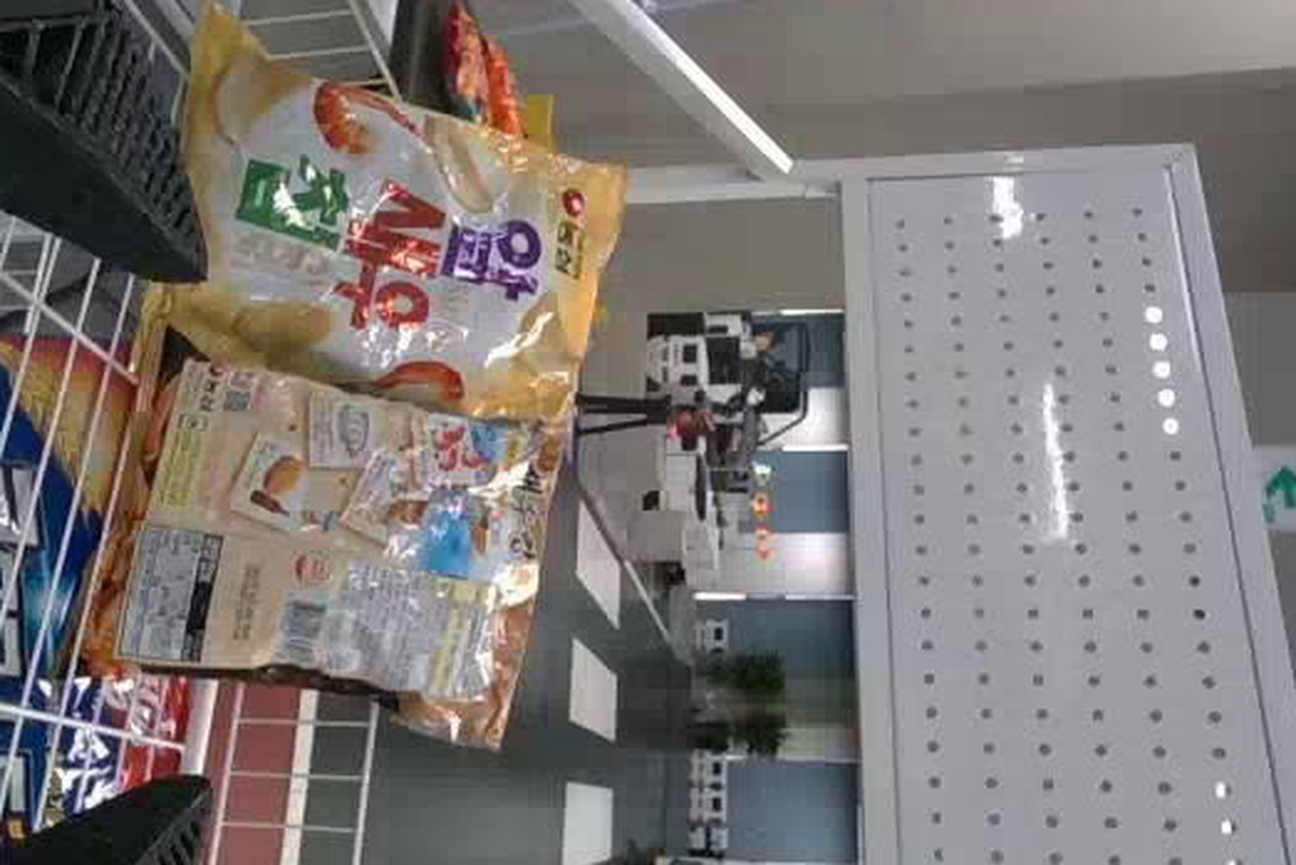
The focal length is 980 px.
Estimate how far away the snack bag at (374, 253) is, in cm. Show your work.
Physical span ≈ 15.1 cm
Opposite edges: (341, 381), (413, 110)
Span in pixels = √((413 - 341)² + (381 - 110)²) = 280 px
Depth = focal length · physical span / span in pixels = 980 · 15.1 / 280 = 52.9 cm
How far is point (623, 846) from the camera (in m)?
6.882
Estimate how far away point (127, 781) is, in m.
0.485
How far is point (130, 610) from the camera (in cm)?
42.7
